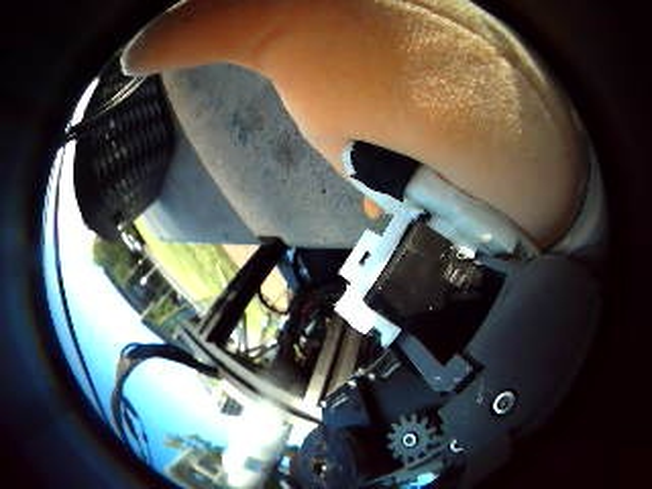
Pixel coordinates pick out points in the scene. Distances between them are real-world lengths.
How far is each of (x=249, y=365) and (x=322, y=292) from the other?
0.222m

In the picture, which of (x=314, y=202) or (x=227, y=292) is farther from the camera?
(x=227, y=292)

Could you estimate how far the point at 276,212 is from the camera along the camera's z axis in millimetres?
157

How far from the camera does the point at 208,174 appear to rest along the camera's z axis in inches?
5.72

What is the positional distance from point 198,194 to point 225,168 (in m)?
0.087

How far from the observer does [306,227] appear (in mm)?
158

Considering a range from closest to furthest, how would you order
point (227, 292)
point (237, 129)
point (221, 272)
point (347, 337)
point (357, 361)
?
point (237, 129)
point (357, 361)
point (347, 337)
point (227, 292)
point (221, 272)

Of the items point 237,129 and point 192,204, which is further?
point 192,204

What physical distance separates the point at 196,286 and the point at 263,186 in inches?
192.06

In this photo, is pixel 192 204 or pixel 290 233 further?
pixel 192 204

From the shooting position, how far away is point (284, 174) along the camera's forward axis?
0.123 m

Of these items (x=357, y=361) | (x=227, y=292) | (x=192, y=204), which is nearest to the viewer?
(x=357, y=361)

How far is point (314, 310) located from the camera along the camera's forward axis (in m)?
0.345

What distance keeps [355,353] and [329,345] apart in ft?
0.110

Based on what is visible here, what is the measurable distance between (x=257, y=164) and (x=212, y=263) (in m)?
2.314

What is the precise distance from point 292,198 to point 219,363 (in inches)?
12.43

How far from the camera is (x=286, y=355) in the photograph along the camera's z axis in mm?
335

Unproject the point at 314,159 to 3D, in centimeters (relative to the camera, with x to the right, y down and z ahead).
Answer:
(-0.8, -6.0, 10.7)

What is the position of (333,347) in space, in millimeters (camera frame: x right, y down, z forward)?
(10, 129, 163)

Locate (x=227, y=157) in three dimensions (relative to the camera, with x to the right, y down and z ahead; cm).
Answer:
(-9.6, -8.1, 12.4)

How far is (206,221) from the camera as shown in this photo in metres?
0.214

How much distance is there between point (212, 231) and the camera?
230mm

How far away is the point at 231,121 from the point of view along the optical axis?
9.7cm
